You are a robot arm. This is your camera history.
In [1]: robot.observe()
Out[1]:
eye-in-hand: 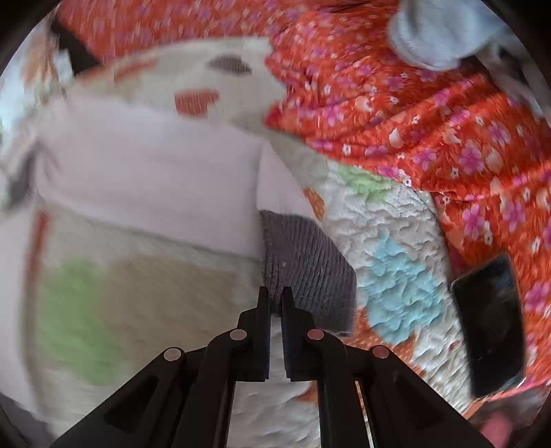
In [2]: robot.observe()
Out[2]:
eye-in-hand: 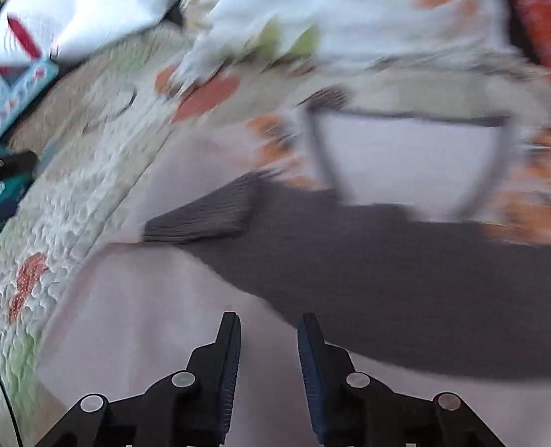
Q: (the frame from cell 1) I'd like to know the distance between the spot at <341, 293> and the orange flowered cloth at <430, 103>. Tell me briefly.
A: Around 218mm, point to point.
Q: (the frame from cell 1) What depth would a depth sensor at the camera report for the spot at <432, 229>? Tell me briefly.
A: It's roughly 173mm from the lens.
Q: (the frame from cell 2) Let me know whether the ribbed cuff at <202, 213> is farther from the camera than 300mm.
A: No
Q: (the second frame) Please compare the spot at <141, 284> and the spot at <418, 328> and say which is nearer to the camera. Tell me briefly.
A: It looks like the spot at <418, 328> is nearer.
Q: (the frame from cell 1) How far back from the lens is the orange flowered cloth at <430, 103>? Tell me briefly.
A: That's 143mm.
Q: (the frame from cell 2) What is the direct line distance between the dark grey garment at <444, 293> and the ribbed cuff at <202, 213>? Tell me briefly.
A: Close to 161mm.
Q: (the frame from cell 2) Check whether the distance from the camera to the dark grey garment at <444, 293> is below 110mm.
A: No
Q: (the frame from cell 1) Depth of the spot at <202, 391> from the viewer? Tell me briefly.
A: Roughly 48mm from the viewpoint.
